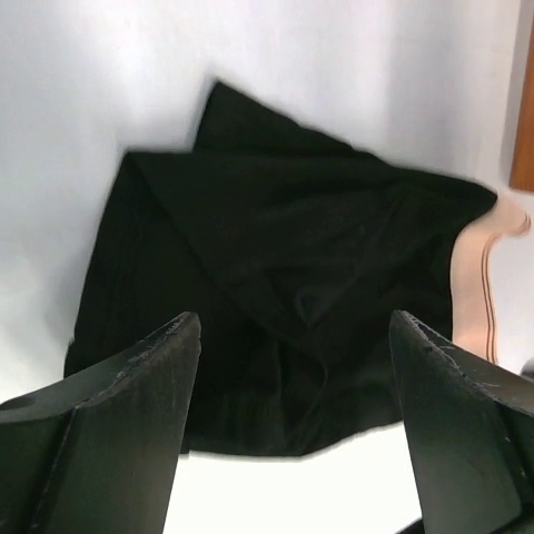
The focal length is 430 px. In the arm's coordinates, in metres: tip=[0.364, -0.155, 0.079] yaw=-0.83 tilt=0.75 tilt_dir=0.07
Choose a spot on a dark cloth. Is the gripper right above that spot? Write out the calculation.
Dark cloth: at (274, 230)
Where the gripper would land: (226, 273)
Offset right in the picture ~ 0.023 m
Offset up in the picture ~ 0.018 m
Picture right, in the arm's axes = (cos(yaw), sin(yaw)) = (cos(-0.83), sin(-0.83)) = (0.675, -0.738)
Picture up, in the arm's axes = (-sin(yaw), cos(yaw)) = (0.738, 0.675)
Move = offset right * picture right + offset up * picture up = 0.023 * (0.675, -0.738) + 0.018 * (0.738, 0.675) = (0.029, -0.005) m
New position = tip + move = (0.364, -0.155) + (0.029, -0.005) = (0.393, -0.160) m
Distance to move = sqrt(0.029**2 + (-0.005)**2) = 0.029 m
Lined up (within 0.02 m)? 0.029 >= 0.02, so no
